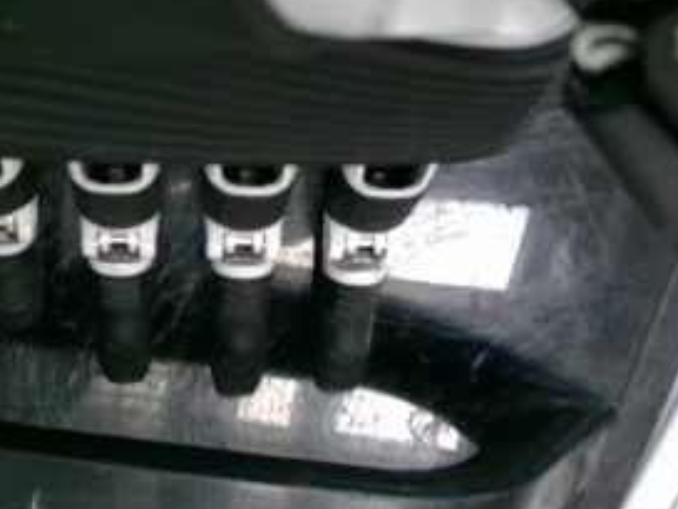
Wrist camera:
The range from the camera to the handle near (95, 495) is 178 millimetres.
From the lens, the spot at pixel (237, 502) is about 178 millimetres away.
The depth of the spot at pixel (639, 276) is 181 millimetres.
The handle near (95, 495) lies at a distance from the spot at pixel (572, 167) of about 108 millimetres.
In camera coordinates, the spot at pixel (425, 398) has a depth of 190 millimetres.
The camera sees the spot at pixel (490, 314) at a depth of 182 millimetres.
The distance between the lens and the spot at pixel (542, 204) is 173 millimetres.
The z-distance from the camera to the spot at pixel (438, 237) is 175 millimetres.
